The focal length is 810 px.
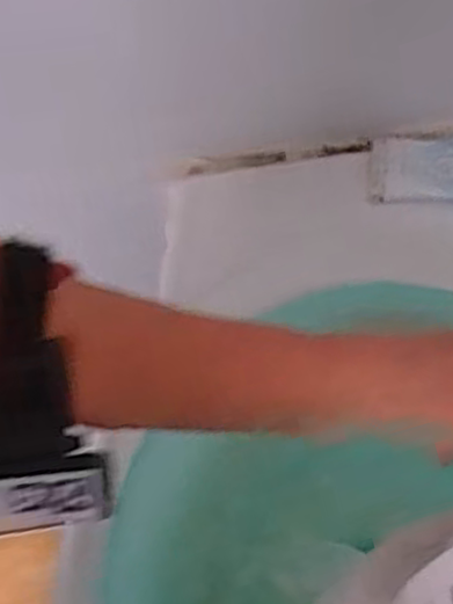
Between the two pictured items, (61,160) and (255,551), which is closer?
(255,551)

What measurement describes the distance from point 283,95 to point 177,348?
29.8cm

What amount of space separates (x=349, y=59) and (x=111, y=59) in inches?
6.05

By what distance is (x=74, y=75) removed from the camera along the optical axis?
55.5 centimetres

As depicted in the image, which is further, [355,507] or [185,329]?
[355,507]

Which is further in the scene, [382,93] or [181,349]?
[382,93]

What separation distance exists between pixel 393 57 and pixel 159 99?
160 millimetres

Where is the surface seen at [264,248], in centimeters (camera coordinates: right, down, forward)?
(2.8, -3.6, 57.4)

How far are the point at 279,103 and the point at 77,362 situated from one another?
1.039 ft

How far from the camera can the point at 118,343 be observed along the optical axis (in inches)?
12.99

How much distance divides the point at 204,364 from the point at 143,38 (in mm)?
273

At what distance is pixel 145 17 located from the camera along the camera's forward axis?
52.2 centimetres

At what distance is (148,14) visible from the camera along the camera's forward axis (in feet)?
1.703

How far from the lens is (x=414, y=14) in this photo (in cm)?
52.8

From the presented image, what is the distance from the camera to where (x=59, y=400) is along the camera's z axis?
0.338 metres

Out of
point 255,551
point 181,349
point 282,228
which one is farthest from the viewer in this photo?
point 282,228

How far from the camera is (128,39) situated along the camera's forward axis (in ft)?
1.754

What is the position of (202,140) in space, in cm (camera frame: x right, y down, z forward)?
(-1.5, -11.3, 60.5)

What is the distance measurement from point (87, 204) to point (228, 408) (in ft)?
1.077

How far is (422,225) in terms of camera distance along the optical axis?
21.81 inches

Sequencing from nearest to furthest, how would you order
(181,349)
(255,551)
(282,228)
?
(181,349)
(255,551)
(282,228)

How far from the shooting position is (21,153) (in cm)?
60.3

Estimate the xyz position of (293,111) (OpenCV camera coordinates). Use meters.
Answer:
(0.049, -0.133, 0.590)
